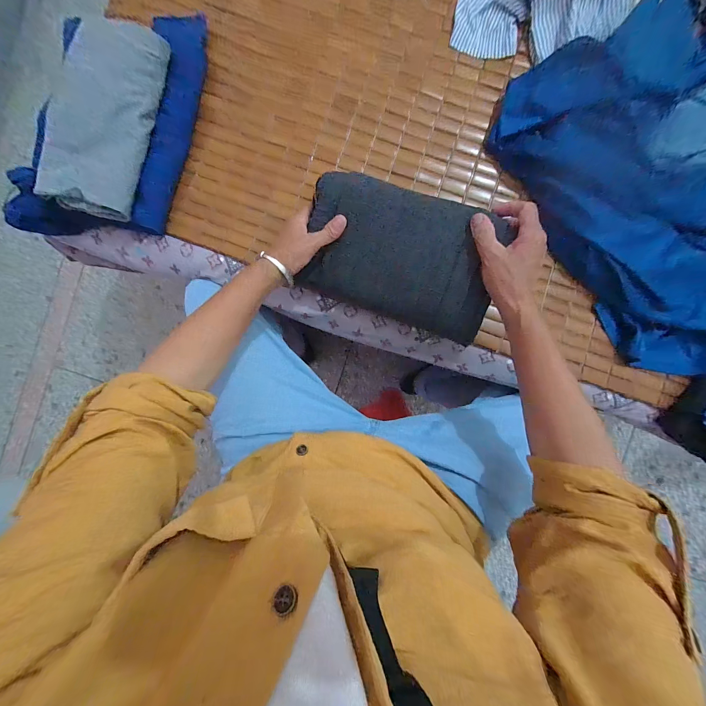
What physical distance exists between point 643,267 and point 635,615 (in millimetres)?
440

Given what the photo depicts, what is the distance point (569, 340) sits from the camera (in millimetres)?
459

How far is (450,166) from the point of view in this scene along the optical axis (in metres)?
0.484

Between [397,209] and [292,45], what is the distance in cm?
35.4

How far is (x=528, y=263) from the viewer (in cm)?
32.8

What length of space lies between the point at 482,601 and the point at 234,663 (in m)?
0.153

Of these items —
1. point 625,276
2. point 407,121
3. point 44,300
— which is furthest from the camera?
point 44,300

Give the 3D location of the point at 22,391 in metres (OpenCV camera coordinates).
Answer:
(-1.088, 0.125, 0.999)

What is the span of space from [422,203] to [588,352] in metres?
0.335

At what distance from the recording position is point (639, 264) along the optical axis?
43.2cm

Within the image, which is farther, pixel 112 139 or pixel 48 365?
pixel 48 365

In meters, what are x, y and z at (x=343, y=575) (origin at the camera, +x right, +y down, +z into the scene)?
(-0.005, 0.121, 0.165)

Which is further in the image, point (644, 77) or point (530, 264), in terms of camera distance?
point (644, 77)

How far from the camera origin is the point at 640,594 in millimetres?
215

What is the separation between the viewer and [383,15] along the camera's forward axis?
48.2cm

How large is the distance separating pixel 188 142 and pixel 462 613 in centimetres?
65.5

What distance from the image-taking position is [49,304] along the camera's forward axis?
99.3 centimetres

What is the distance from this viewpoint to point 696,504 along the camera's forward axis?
905mm

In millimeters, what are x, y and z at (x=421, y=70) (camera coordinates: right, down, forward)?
(110, -450, 483)

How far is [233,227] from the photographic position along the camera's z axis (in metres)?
0.479

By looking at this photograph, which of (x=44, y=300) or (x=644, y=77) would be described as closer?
(x=644, y=77)

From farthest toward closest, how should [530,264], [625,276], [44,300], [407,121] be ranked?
[44,300] → [407,121] → [625,276] → [530,264]

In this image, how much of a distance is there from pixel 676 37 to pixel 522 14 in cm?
21.8
